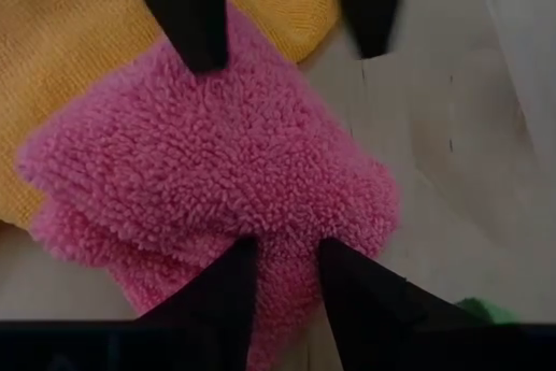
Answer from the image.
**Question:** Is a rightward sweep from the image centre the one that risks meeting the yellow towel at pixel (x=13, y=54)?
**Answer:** no

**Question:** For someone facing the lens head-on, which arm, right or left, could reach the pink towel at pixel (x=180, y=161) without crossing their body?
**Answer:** right

